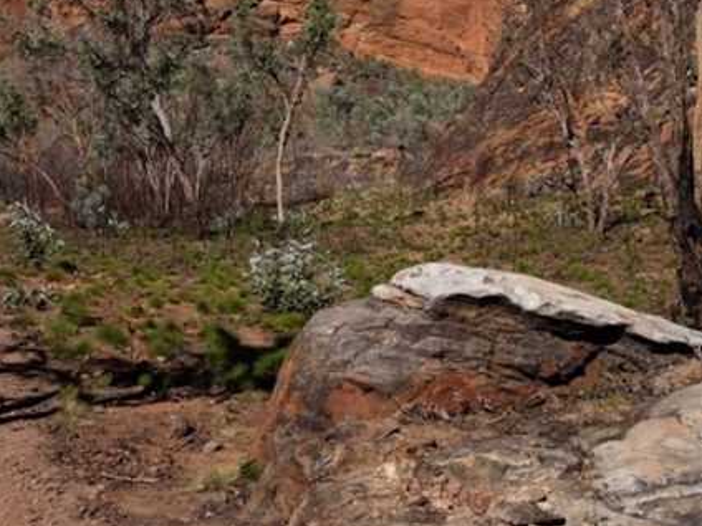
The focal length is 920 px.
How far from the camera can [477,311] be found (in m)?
6.48

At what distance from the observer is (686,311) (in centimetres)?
943

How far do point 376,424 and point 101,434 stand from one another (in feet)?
9.90

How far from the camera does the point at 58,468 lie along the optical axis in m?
7.13

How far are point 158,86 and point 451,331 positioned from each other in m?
18.4

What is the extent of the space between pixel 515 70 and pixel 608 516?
101 feet

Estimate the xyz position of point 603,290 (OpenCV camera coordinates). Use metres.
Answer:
(3.72, 0.40, 13.39)

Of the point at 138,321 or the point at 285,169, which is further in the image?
the point at 285,169

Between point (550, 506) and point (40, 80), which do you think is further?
point (40, 80)

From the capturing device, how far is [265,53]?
2649cm

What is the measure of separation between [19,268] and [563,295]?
11.9 m

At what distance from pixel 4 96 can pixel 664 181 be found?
27624 millimetres

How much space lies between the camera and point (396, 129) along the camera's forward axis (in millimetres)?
51955

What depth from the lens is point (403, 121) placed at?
52356 mm

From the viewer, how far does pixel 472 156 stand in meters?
32.7

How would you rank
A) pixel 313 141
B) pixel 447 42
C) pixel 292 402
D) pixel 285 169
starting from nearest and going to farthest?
1. pixel 292 402
2. pixel 285 169
3. pixel 313 141
4. pixel 447 42

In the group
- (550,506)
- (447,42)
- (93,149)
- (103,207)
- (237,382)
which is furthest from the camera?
(447,42)

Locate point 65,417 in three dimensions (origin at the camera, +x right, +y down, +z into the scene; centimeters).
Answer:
(-244, 132, 827)

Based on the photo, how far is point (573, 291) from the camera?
671 centimetres

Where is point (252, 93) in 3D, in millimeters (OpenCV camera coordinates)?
(-2930, -5105, 27646)

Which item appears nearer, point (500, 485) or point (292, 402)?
point (500, 485)

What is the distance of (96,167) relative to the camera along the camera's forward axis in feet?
94.7

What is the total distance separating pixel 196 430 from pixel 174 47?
61.7 ft
